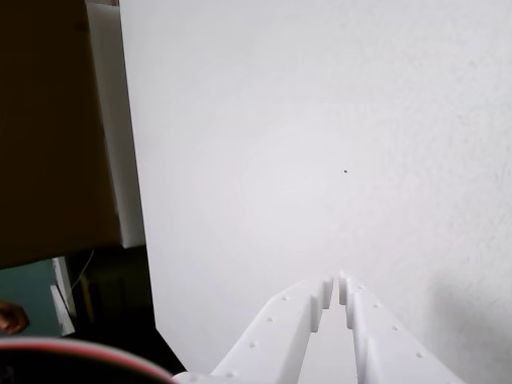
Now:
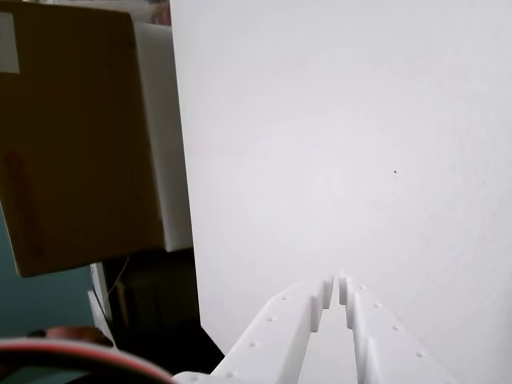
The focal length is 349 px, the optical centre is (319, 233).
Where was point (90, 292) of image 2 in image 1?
[53, 287]
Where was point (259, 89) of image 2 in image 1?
[205, 78]
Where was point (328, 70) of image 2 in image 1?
[274, 59]
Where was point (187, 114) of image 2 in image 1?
[136, 103]
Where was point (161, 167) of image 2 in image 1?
[116, 158]
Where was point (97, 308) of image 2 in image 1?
[60, 303]
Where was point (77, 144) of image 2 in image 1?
[23, 132]
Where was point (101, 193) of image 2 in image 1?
[50, 185]
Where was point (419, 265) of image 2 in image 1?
[368, 274]
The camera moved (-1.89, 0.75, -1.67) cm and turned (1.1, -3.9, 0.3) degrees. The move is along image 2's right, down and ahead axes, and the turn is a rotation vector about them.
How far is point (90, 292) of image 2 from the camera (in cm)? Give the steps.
Match in image 1: (53, 287)
Lens distortion: small
With the camera's turn undone = (53, 287) rotated by (-1.1, 3.9, -0.3) degrees = (88, 292)
Parallax in x = 88 − 90 = -2 px, too small to triangulate
Depth ≈ 394.1 cm
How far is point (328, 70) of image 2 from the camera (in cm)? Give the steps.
Match in image 1: (274, 59)
Lens distortion: small
With the camera's turn undone = (274, 59) rotated by (-1.1, 3.9, -0.3) degrees = (297, 69)
Parallax in x = 297 − 328 = -31 px
Pixels from centre = 297 − 319 = -22 px
Depth = (focal length × move right − pixels from centre × move ahead) ÷ parallax = (349 × (-1.89) − (-22) × (-1.67)) ÷ (-31) = (-659.61 − 36.74) ÷ (-31) = -696.35 ÷ (-31) = 22.5 cm
